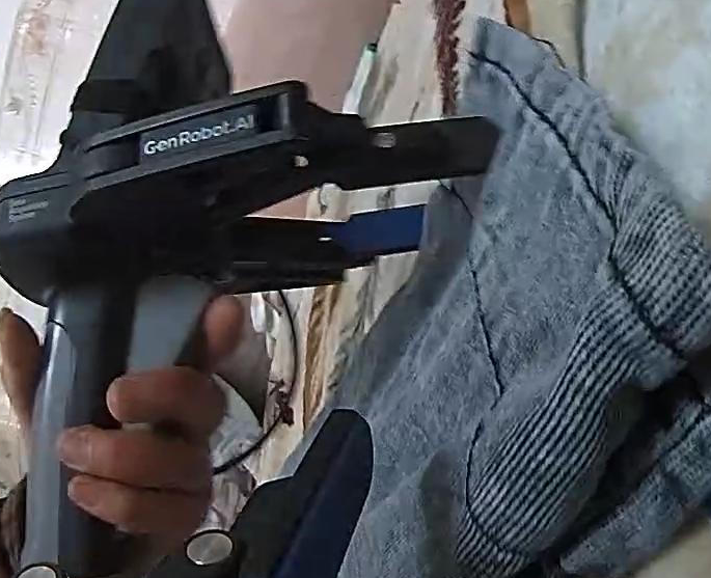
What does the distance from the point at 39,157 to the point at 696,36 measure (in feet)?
3.715

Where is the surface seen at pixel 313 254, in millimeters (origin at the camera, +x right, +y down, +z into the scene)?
(-17, -13, 253)

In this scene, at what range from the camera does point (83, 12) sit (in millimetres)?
933

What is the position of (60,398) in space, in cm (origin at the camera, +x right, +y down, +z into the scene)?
(-9.7, 3.5, 18.9)

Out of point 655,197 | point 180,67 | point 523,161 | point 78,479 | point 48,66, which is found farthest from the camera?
point 48,66

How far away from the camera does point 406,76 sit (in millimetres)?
467

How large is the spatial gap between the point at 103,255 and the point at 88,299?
1.6cm

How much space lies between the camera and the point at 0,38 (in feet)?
3.077

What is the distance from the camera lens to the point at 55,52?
3.140 feet

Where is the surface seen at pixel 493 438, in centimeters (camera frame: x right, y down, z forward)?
(2.6, 2.9, 11.9)

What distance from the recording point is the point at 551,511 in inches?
4.31

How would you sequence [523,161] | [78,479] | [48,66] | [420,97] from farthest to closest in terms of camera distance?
1. [48,66]
2. [420,97]
3. [78,479]
4. [523,161]

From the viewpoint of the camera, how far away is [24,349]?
0.661ft

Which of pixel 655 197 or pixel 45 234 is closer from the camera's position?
pixel 655 197

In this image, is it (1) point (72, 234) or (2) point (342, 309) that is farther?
(2) point (342, 309)

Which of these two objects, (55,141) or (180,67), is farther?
(55,141)

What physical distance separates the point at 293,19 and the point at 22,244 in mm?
610

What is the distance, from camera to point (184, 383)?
19.8cm

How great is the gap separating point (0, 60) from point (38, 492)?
3.411ft

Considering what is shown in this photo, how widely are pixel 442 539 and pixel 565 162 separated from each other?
0.298 ft

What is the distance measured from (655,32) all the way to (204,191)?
0.129m

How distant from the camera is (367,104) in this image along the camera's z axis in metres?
0.574

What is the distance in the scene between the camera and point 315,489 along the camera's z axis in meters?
0.099
